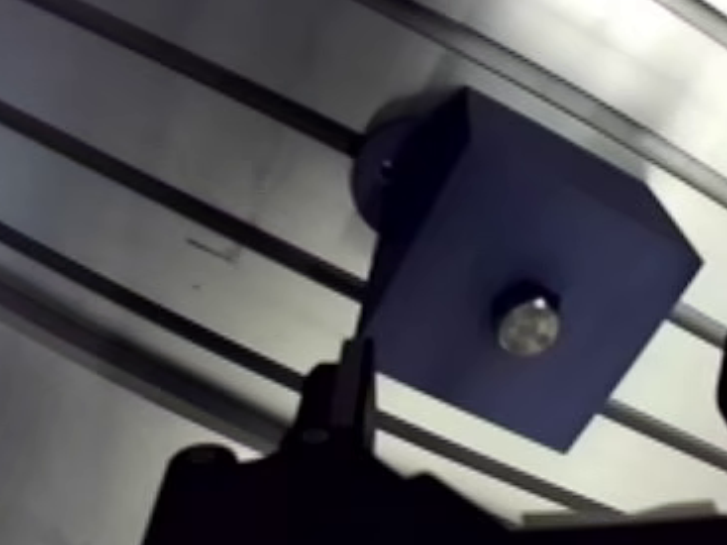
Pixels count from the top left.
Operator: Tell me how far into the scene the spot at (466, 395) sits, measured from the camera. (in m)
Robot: 0.219 metres.
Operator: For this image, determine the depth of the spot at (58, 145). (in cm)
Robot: 28.0 centimetres.
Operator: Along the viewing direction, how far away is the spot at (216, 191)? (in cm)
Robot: 27.7 centimetres.
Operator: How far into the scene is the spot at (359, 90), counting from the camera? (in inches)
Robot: 10.1 inches.
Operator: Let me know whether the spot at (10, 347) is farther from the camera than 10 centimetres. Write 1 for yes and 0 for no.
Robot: 1
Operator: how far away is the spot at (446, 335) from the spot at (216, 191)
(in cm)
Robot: 11.2 centimetres.
